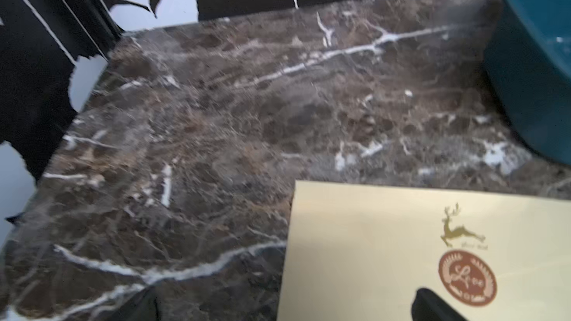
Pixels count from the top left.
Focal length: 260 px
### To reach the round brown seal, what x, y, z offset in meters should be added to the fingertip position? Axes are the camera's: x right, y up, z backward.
(0.113, -0.019, -0.064)

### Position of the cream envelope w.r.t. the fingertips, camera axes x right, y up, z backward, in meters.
(0.157, -0.023, -0.054)

